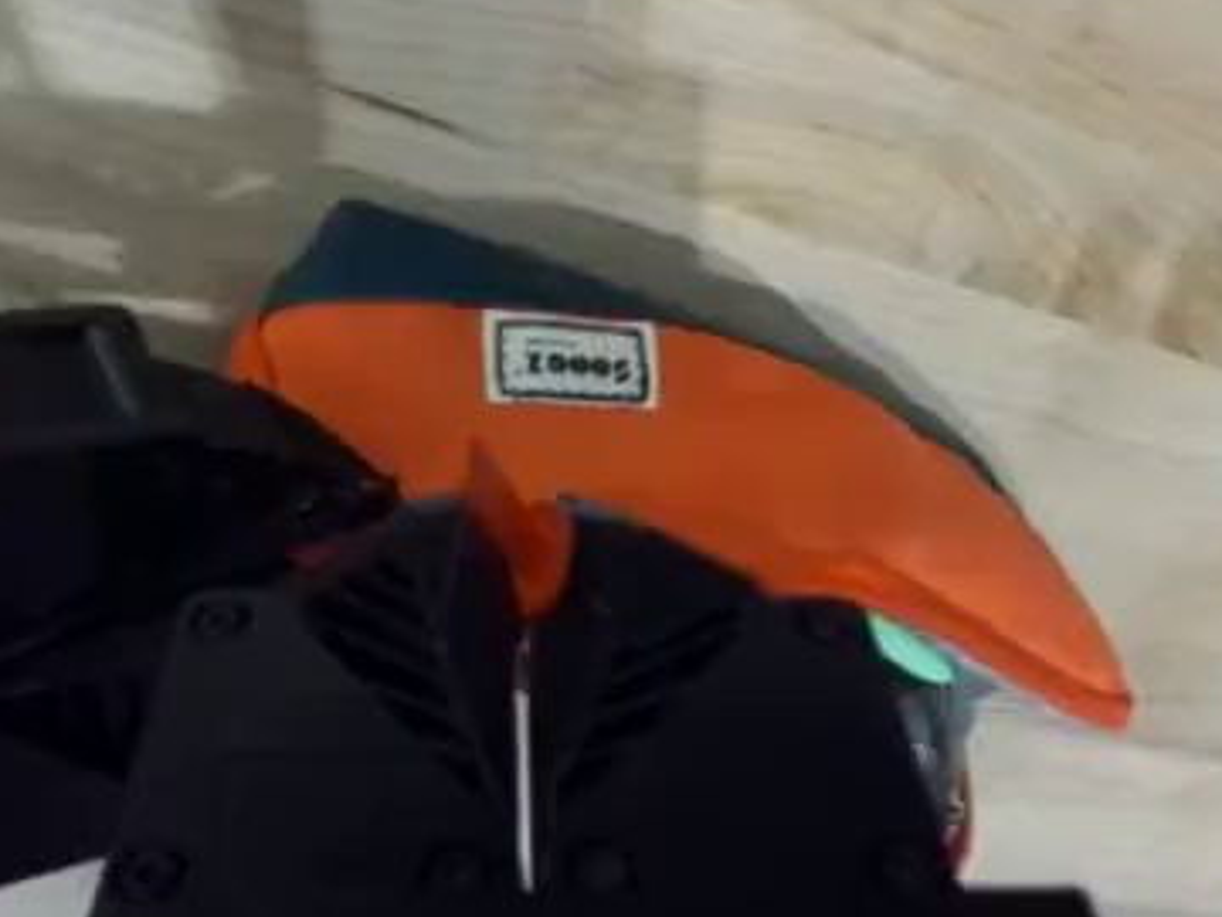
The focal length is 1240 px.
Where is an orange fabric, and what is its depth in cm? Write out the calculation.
Position in the image: (768, 463)
Opposite edges: (266, 317), (1071, 585)
Apparent size = sqrt((1071 - 266)^2 + (585 - 317)^2) = 848 px
Real size: about 19.7 cm
Distance from the camera = focal length * real size / apparent size = 1240 * 19.7 / 848 = 28.8 cm
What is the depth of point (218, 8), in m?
0.25
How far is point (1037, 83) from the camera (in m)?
0.29
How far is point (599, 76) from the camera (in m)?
0.27
